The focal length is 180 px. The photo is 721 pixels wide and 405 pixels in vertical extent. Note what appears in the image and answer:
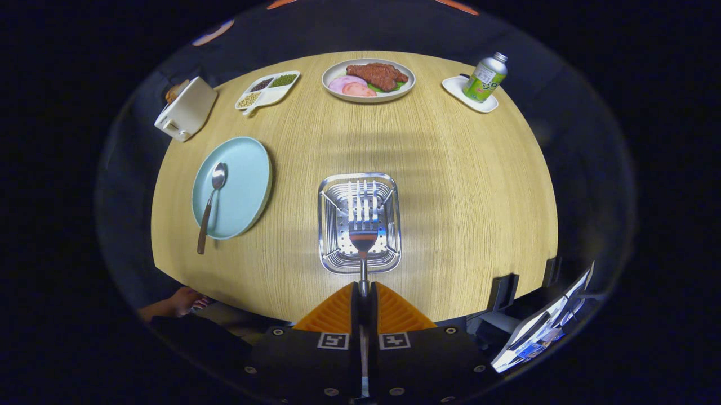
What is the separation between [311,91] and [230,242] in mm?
395

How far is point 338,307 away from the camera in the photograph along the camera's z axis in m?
0.100

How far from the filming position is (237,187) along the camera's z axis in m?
0.270

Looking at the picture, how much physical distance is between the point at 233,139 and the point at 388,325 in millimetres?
384

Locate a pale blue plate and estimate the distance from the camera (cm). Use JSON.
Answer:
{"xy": [232, 187], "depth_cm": 27.1}

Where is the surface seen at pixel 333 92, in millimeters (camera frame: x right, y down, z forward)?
(-60, -254, 277)

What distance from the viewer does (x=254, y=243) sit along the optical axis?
0.262m

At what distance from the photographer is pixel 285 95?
32.1 cm

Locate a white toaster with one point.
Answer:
[186, 108]

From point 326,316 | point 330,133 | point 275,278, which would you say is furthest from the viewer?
point 330,133

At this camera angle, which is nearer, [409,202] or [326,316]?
[326,316]

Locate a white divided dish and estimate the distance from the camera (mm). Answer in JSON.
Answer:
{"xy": [267, 89], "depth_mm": 312}

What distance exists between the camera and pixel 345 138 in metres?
0.285

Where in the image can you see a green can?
(485, 77)

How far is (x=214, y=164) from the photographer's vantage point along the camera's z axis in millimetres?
272

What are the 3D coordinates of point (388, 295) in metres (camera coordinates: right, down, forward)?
(0.016, 0.069, 0.116)

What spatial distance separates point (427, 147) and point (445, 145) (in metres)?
0.033

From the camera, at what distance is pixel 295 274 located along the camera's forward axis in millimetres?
252

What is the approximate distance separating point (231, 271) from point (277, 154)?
0.263 meters

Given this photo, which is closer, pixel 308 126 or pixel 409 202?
pixel 409 202

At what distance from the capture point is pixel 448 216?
0.254 meters

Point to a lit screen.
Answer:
[541, 329]

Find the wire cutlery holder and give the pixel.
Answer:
(340, 244)
